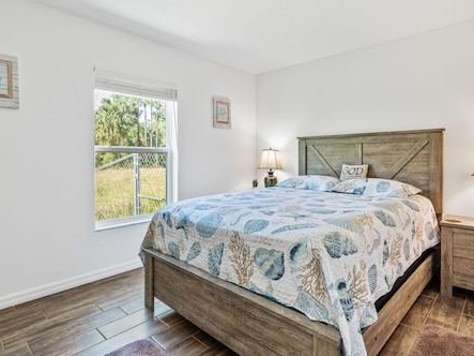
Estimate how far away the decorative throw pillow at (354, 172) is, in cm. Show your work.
Opposite edges: (340, 172), (368, 172)
True span ~ 33.1 cm
Apparent span = 368 - 340 = 28 px
Focal length ~ 290 px
Depth = focal length * true span / apparent span = 290 * 33.1 / 28 = 342.8 cm
